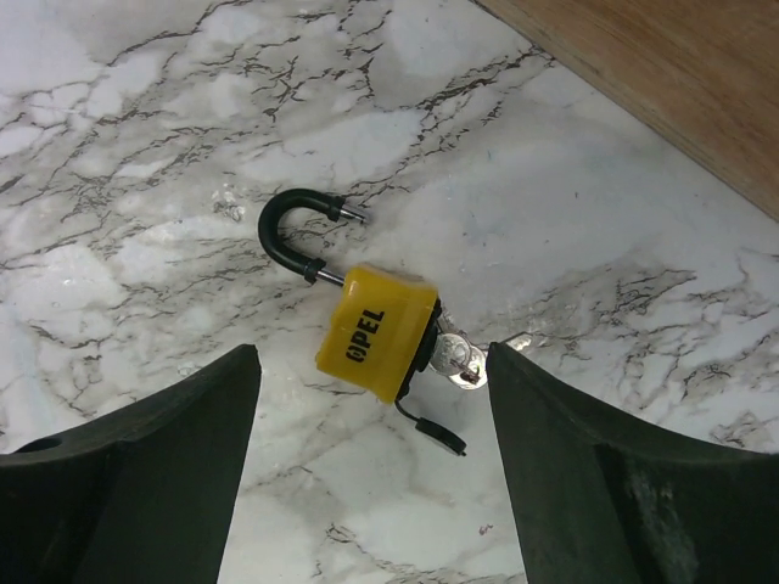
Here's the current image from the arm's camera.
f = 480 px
gripper tip distance to the wooden board near <690, 66>:
17.8cm.
fingertips to the shackle near <331, 206> along approach axis:
6.9cm.
fingertip advance needed to reach the brass padlock near <385, 335>:
2.3cm.
left or right from the fingertips to the shackle near <331, 206>:
Left.
sideways offset of the brass padlock near <385, 335> from fingertips:
Right: 0.3cm.
